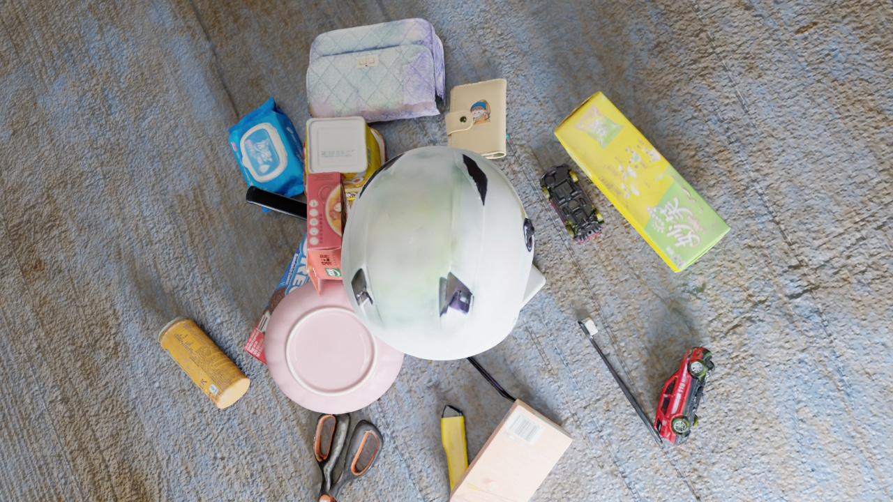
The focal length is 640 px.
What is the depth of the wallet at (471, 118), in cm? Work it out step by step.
Edge pixels: (489, 79), (489, 159)
Real size: about 10.8 cm
Apparent size = 159 - 79 = 80 px
Distance = focal length * real size / apparent size = 640 * 10.8 / 80 = 86.4 cm
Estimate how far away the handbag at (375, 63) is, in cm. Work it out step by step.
Edge pixels: (306, 70), (444, 70)
Real size: about 19.4 cm
Apparent size = 444 - 306 = 138 px
Distance = focal length * real size / apparent size = 640 * 19.4 / 138 = 90.0 cm
